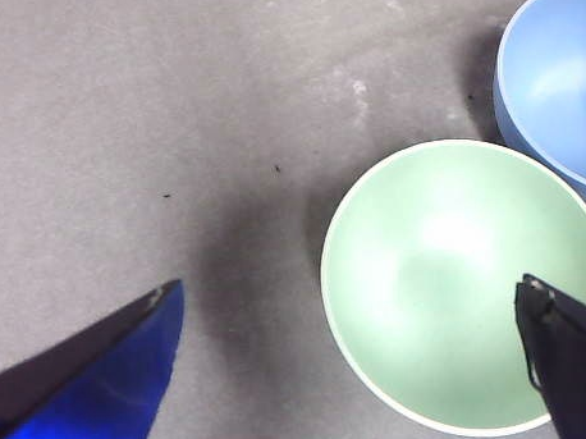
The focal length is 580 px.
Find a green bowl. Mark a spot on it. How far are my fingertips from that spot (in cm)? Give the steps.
Where the fingertips would meet: at (351, 296), depth ≈ 13.3 cm
Green bowl: at (436, 232), depth ≈ 37.2 cm
Ahead = object depth − fingertip depth = 37.2 − 13.3 = 23.9 cm
Right of the fingertips ≈ 5.5 cm
Down from the fingertips ≈ 0.7 cm
Distance = √(ahead² + right² + down²) = √(23.9² + 5.5² + 0.7²) = 24.5 cm
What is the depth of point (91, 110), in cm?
41.5
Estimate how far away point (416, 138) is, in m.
0.412
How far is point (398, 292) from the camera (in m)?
0.360
